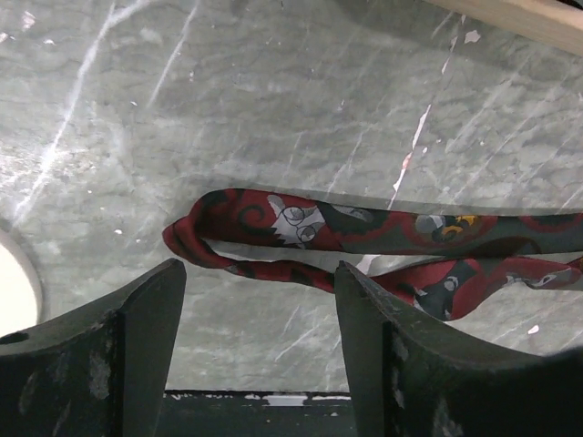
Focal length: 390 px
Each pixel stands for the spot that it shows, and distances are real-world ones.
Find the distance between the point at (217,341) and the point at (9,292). Around 12.1 centimeters
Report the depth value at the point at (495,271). Around 25.1 centimeters
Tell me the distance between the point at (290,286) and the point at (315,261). Around 2.3 centimeters
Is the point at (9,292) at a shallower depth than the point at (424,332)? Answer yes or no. No
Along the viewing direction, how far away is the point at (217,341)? Around 25.4 centimeters
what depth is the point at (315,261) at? Around 24.3 centimeters
